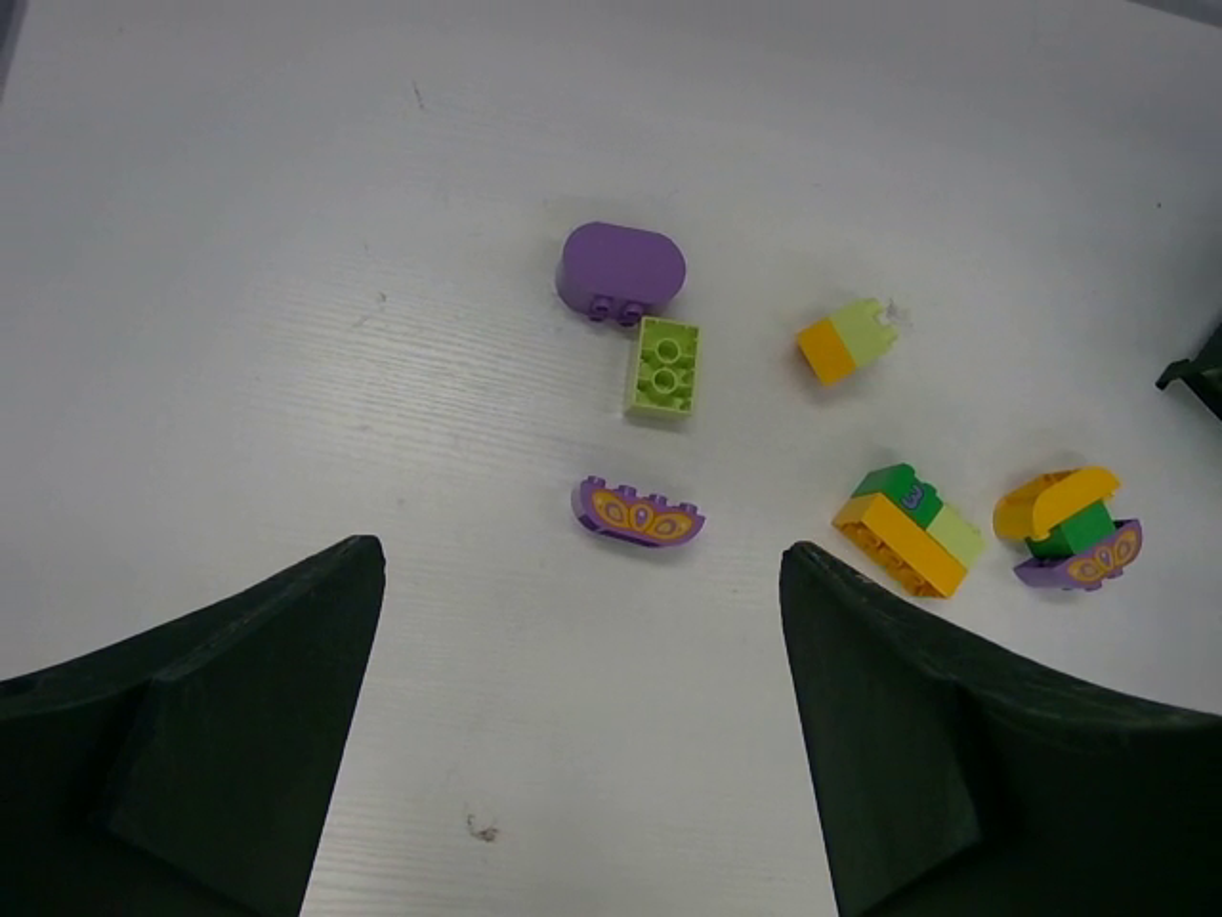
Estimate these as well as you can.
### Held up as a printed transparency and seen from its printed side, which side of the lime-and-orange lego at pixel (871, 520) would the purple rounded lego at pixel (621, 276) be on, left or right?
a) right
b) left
b)

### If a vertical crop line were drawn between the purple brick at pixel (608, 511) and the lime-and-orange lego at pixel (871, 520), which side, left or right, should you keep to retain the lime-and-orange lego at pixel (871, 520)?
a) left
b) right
b)

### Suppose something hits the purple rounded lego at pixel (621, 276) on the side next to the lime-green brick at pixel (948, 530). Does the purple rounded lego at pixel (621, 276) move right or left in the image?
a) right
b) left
b)

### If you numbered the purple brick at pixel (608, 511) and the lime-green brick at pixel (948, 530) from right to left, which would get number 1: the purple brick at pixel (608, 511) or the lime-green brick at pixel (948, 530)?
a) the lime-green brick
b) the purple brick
a)

